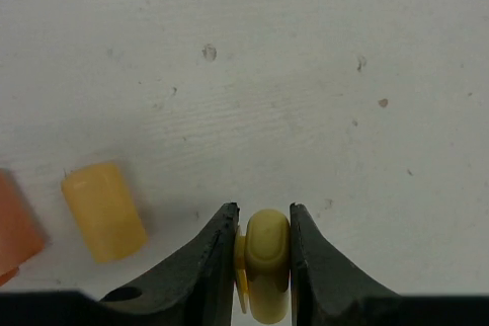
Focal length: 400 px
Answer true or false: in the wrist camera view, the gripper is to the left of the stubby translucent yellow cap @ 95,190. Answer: False
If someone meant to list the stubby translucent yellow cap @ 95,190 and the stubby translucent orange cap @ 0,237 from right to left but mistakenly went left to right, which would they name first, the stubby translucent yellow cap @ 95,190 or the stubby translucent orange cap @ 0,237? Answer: The stubby translucent orange cap
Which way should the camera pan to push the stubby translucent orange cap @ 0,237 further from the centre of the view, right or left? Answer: Right
